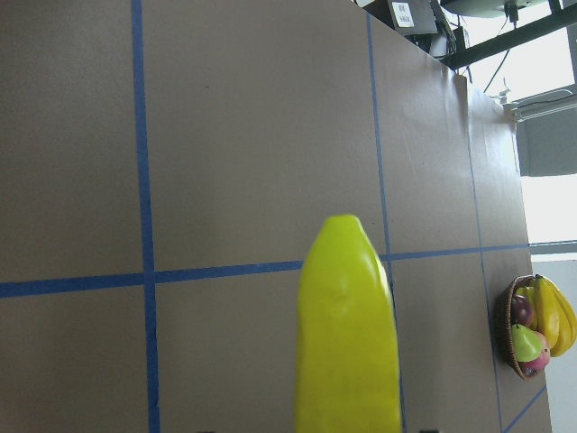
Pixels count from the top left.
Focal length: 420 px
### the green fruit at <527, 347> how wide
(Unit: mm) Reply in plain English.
Edge to edge, the green fruit at <527, 347> spans 57 mm.

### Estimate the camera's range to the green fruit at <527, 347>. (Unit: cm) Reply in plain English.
The range from the camera to the green fruit at <527, 347> is 86.9 cm.

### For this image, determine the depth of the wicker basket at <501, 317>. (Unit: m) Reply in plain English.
The depth of the wicker basket at <501, 317> is 0.913 m.

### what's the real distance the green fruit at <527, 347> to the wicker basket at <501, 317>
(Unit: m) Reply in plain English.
The actual distance between the green fruit at <527, 347> and the wicker basket at <501, 317> is close to 0.076 m.

